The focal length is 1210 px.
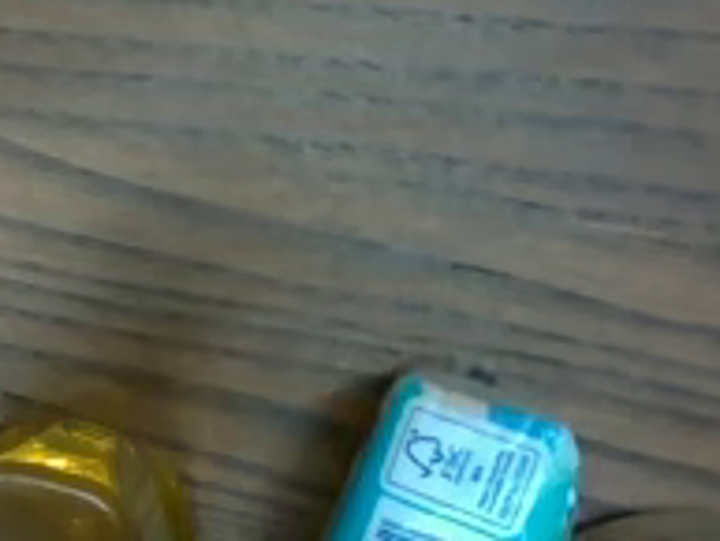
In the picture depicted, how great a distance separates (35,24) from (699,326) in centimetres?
12.1

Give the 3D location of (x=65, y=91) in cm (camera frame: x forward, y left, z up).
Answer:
(20.7, 5.0, 3.1)

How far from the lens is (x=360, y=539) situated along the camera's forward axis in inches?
6.45

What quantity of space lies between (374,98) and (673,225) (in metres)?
0.052

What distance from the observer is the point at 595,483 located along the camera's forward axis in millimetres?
217

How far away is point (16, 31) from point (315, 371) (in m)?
0.078

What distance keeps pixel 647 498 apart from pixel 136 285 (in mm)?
92

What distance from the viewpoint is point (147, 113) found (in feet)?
0.685

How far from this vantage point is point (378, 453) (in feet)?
0.543

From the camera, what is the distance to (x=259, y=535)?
0.209 m

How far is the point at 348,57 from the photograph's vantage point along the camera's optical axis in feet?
0.700

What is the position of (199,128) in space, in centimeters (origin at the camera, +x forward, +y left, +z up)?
(21.0, 2.8, 2.4)

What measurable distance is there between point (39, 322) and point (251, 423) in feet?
0.133

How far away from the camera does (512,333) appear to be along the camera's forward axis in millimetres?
216

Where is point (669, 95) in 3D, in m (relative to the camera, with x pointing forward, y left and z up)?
(0.219, -0.048, 0.028)

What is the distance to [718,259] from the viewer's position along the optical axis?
0.220 metres

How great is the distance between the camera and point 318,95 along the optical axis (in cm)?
21.2

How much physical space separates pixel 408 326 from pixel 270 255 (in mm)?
26
